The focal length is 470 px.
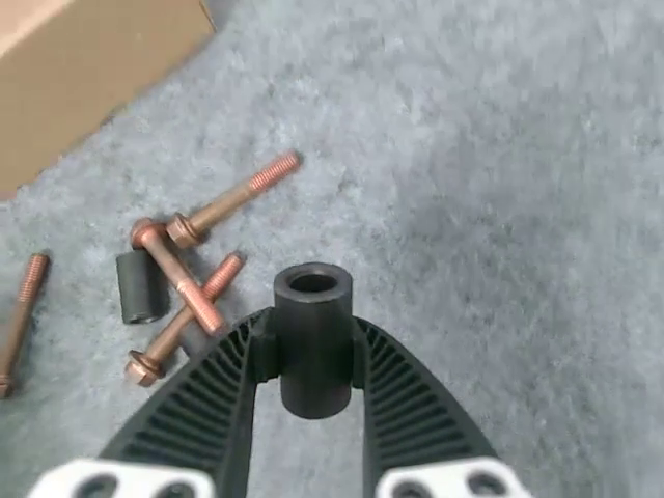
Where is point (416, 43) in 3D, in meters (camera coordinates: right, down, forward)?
(0.040, -0.111, 0.252)

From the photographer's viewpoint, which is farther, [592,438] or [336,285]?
[592,438]

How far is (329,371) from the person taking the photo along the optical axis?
0.121 m

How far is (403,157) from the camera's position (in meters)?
0.239

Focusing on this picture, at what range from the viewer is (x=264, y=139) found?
255mm

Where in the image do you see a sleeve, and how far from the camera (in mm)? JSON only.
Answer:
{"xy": [312, 301], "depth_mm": 112}

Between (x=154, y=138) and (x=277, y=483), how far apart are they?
0.195m

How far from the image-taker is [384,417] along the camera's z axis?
9.2 centimetres

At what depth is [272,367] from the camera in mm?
121

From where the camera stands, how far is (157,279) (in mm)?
238

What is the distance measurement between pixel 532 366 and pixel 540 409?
18mm

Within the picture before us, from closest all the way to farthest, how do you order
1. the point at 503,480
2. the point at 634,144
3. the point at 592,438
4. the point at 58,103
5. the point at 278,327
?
the point at 503,480
the point at 278,327
the point at 592,438
the point at 634,144
the point at 58,103

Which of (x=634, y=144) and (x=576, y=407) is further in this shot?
(x=634, y=144)

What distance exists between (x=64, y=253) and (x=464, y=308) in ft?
0.706

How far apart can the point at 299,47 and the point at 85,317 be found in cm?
18.8

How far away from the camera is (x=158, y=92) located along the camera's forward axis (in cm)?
27.5

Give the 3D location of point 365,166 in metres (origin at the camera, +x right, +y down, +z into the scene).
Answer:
(0.012, -0.043, 0.241)

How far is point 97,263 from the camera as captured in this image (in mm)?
254
